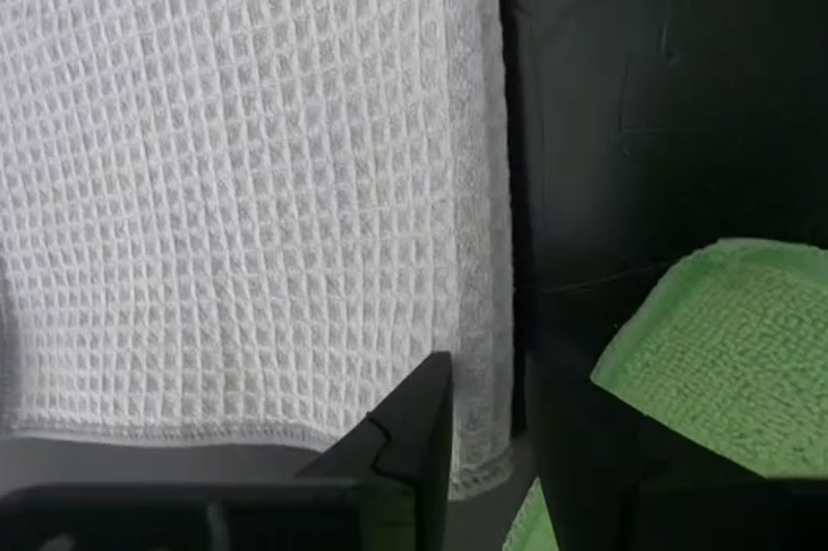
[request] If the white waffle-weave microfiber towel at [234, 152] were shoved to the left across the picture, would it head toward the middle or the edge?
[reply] the edge
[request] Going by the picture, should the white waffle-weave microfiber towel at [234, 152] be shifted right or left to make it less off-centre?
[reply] right
